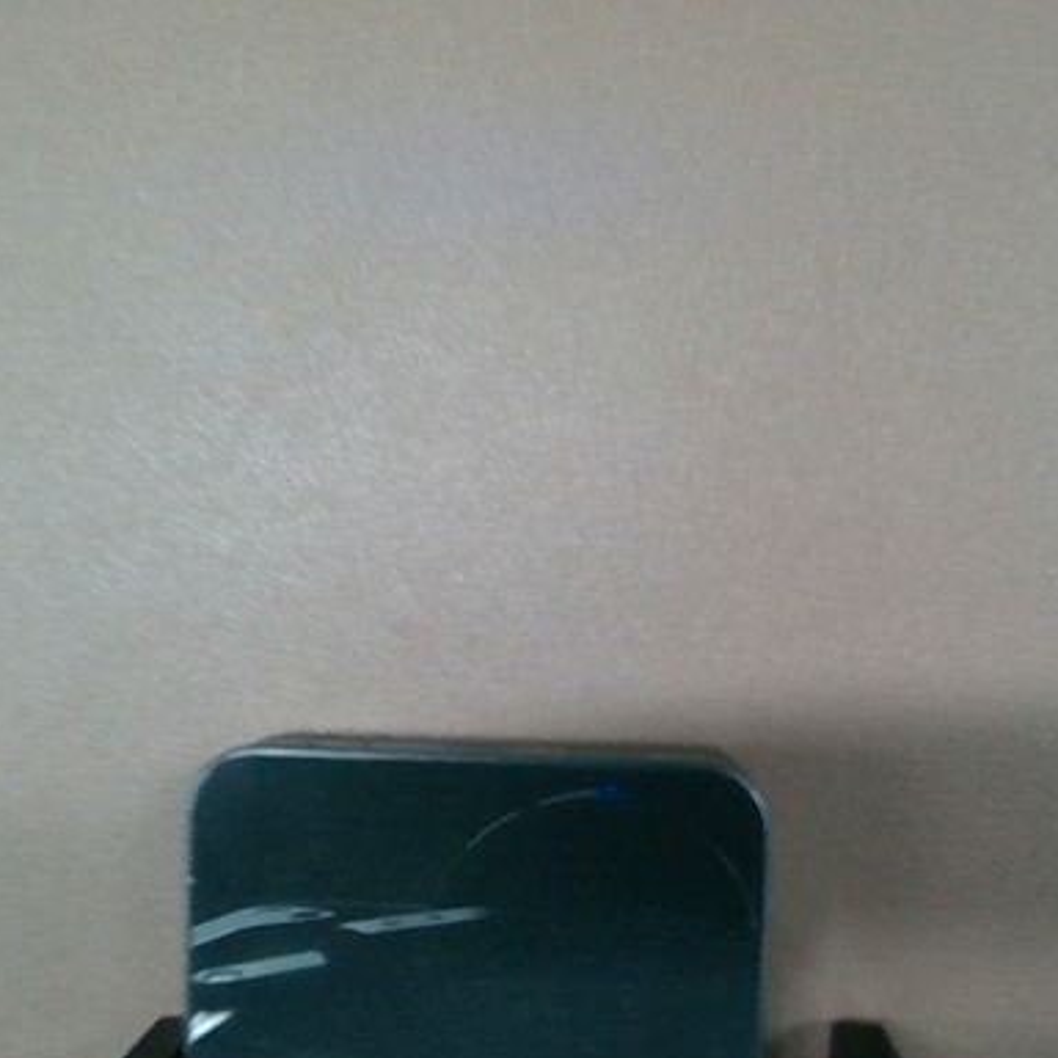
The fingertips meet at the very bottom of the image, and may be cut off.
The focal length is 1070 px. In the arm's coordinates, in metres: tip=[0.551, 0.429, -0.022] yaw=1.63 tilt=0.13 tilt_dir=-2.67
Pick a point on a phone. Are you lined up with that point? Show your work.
Phone: pixel (475, 1018)
Where the gripper would land: (531, 1050)
Gap right in the image ≈ -0.003 m
Gap up in the image ≈ 0.015 m
Image right, in the arm's axes = (cos(yaw), sin(yaw)) = (cos(1.63), sin(1.63)) = (-0.059, 0.998)
Image up, in the arm's axes = (-sin(yaw), cos(yaw)) = (-0.998, -0.059)
Move = gap right × image right + gap up × image up = -0.003 × (-0.059, 0.998) + 0.015 × (-0.998, -0.059) = (-0.015, -0.004) m
Goal = tip + move = (0.551, 0.429) + (-0.015, -0.004) = (0.536, 0.425) m
Length of the move = √((-0.015)² + (-0.004)²) = 0.016 m
Lined up (within 0.02 m)? 0.016 < 0.02, so yes
